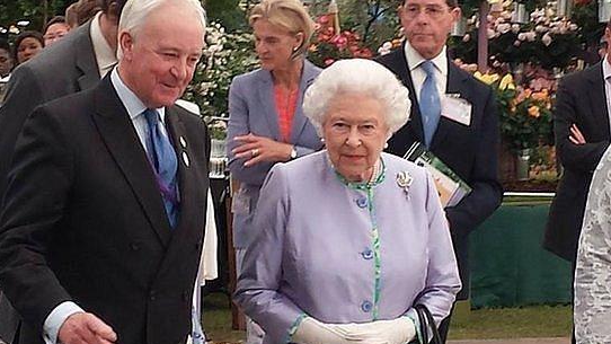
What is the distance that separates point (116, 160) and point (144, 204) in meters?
0.12

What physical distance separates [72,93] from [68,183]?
0.69 meters

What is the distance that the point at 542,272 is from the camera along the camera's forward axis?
9.66 metres

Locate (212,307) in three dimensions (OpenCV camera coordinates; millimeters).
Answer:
(-660, 960, 9498)

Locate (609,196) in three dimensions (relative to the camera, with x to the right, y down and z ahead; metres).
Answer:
(0.80, 0.06, 3.51)

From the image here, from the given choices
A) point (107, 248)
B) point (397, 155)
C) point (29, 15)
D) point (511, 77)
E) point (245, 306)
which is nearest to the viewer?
point (107, 248)

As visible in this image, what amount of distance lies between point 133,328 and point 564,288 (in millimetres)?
6917

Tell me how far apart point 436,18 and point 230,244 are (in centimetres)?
389

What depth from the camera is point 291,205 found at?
358 cm

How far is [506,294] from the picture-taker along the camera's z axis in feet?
31.6

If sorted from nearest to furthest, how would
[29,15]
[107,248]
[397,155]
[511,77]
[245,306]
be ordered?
1. [107,248]
2. [245,306]
3. [397,155]
4. [511,77]
5. [29,15]

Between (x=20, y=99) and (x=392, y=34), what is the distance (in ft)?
26.5

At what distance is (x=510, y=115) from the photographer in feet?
31.6

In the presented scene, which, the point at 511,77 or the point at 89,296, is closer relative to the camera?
the point at 89,296

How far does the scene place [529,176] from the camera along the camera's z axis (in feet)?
34.6

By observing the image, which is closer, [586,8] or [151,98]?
[151,98]

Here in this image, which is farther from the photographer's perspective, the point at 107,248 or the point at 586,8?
the point at 586,8

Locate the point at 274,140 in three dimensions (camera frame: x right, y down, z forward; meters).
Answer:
(-0.13, -0.13, 5.60)

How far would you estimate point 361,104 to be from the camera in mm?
3526

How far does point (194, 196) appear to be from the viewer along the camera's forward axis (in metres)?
3.29

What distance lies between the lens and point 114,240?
310 centimetres

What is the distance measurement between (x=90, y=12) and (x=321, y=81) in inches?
54.4

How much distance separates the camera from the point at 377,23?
12075mm
